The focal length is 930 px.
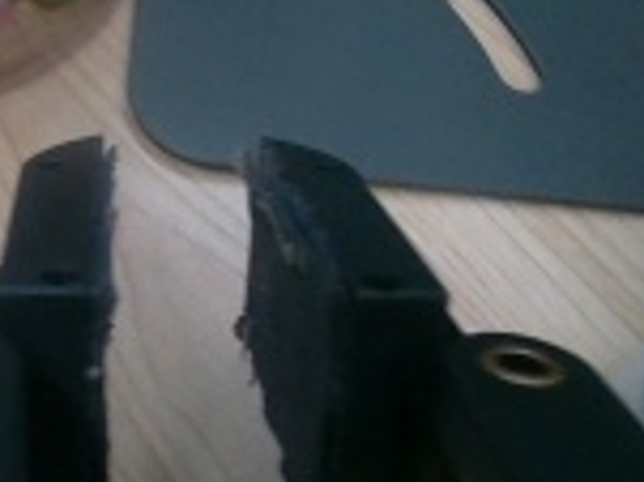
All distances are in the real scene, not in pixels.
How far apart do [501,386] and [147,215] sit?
89 mm

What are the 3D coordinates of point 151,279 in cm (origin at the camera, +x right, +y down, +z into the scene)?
(-2.7, 0.6, 14.7)

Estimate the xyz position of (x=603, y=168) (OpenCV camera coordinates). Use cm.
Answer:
(4.6, -1.3, 17.5)

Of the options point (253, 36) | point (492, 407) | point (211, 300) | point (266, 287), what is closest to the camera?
point (492, 407)

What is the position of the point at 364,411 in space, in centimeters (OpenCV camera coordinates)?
(0.3, 1.4, 8.1)

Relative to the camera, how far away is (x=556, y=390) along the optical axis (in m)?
0.07

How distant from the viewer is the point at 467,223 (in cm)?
16.5

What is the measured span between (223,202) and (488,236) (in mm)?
44

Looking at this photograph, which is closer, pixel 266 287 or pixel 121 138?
pixel 266 287

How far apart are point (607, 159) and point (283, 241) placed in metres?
0.10

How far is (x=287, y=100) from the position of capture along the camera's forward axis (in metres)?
0.17

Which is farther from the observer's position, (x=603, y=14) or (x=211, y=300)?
(x=603, y=14)

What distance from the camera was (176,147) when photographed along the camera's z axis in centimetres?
15.8

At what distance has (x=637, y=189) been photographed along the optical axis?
0.17 meters

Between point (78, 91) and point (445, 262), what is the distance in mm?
69

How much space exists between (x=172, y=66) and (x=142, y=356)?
0.181 ft

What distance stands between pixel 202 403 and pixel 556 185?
0.239ft

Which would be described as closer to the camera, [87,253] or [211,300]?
[87,253]

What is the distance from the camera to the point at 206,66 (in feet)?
0.55

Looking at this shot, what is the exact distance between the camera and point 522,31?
0.19 m

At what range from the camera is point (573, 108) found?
0.18m

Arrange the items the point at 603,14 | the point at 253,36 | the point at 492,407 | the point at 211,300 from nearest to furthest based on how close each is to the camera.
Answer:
the point at 492,407 → the point at 211,300 → the point at 253,36 → the point at 603,14

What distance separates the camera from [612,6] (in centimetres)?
19.6
